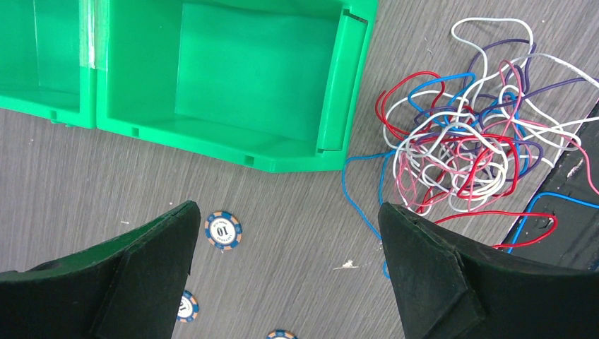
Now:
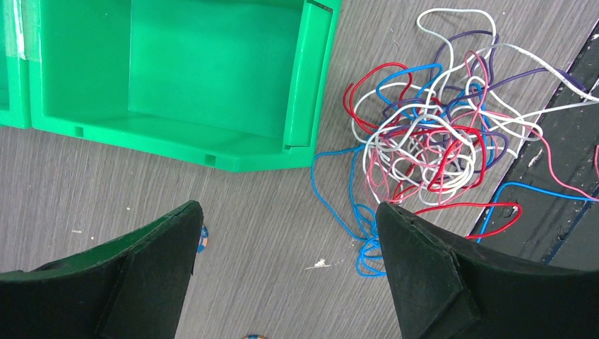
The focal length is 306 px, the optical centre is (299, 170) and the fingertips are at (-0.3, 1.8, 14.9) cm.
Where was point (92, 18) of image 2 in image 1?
[149, 31]
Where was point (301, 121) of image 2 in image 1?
[334, 126]
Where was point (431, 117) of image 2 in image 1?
[462, 125]
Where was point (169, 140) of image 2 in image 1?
[212, 141]
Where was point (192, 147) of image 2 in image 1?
[232, 148]
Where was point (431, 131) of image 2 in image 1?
[462, 139]
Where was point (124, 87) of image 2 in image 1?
[172, 92]
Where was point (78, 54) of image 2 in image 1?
[136, 63]
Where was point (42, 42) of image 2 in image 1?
[109, 53]
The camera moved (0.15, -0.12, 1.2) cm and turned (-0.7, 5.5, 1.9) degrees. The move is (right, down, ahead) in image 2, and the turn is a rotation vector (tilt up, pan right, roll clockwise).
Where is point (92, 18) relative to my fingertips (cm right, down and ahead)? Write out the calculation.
Same point in image 1: (149, 31)
Lens distortion: small
With the camera's turn undone = (149, 31) rotated by (0.7, -5.5, -1.9) degrees = (105, 24)
Disparity in x = 105 − 92 = 13 px
Pixels from centre = 105 − 299 = -194 px
Depth = (focal length × move right − pixels from centre × move ahead) ÷ disparity = (306 × 0.15 − (-194) × 1.2) ÷ 13 = (45.9 − (-232.8)) ÷ 13 = 278.7 ÷ 13 = 21.4 cm
Right of the camera ≈ -14.7 cm
Down from the camera ≈ -10.7 cm
Offset = (right, down, depth) − fingertips = (-14.7, -10.7, 21.4) − (-0.3, 1.8, 14.9) = (-14.4, -12.5, 6.5) cm
Between the fingers? no
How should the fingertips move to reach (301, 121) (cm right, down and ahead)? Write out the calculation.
Same point in image 1: (334, 126)
Lens distortion: small
With the camera's turn undone = (334, 126) rotated by (0.7, -5.5, -1.9) degrees = (303, 122)
Disparity in x = 303 − 301 = 2 px, too small to triangulate
Depth ≈ 20.6 cm
Right of the camera = (x − centre x) × depth ÷ focal length = (301 − 299) × 20.6 ÷ 306 = 0.1 cm
Down from the camera = (y − centre y) × depth ÷ focal length = (121 − 170) × 20.6 ÷ 306 = -3.3 cm
Offset = (right, down, depth) − fingertips = (0.1, -3.3, 20.6) − (-0.3, 1.8, 14.9) = (0.4, -5.1, 5.7) cm
Between the fingers? no
